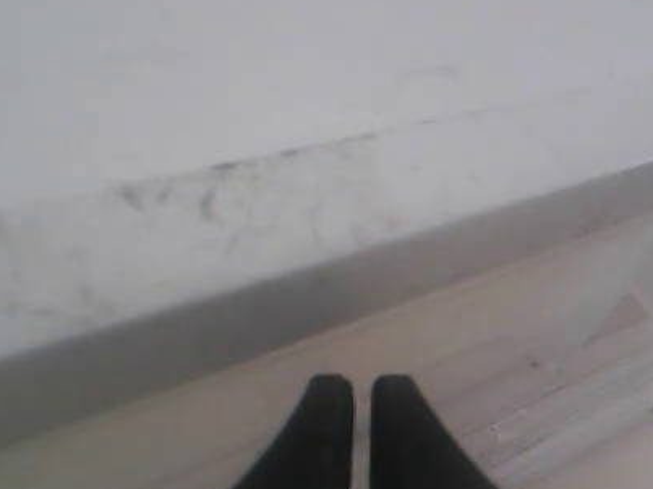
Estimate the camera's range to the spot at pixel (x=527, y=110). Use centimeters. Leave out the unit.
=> 13.3
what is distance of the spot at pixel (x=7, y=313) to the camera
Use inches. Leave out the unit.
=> 3.3
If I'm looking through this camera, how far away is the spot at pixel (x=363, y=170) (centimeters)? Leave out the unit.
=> 11.4
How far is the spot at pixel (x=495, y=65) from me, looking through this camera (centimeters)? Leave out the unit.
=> 15.1
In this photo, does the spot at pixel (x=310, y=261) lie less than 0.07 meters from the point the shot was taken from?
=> no
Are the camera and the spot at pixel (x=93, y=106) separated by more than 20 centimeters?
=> no
